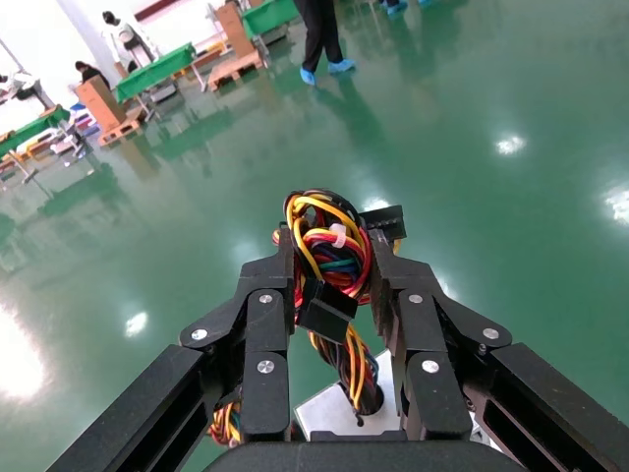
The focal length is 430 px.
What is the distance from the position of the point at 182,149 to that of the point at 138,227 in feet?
4.254

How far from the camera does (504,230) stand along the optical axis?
1728mm

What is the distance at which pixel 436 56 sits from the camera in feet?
11.667

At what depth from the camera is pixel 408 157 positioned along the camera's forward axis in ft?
7.997

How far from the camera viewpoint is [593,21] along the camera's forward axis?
9.902ft

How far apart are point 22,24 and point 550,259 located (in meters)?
6.082

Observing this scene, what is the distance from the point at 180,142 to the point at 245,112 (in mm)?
718

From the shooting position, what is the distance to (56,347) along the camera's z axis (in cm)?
219.9

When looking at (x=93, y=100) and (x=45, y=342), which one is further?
(x=93, y=100)

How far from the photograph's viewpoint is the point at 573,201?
5.650 feet

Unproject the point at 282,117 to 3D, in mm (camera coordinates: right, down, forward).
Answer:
(-281, -1029, 3732)

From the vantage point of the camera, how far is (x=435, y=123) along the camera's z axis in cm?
264.7

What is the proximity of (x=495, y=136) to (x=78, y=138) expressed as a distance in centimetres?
507.2

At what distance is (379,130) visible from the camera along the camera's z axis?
286.0 centimetres

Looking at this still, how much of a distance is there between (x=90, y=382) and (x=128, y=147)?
362.0 centimetres

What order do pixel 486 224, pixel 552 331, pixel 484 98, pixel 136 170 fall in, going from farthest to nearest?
pixel 136 170 > pixel 484 98 > pixel 486 224 > pixel 552 331

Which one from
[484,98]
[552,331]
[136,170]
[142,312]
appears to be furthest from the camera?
[136,170]

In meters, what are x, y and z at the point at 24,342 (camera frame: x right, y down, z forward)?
(-1.644, 0.604, 2.350)

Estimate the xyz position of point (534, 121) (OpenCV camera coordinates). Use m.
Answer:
(1.152, -0.602, 2.281)

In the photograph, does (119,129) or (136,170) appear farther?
(119,129)

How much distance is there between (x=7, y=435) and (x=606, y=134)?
2996 mm

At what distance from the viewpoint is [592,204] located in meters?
1.676

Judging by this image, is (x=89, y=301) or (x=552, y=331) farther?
(x=89, y=301)
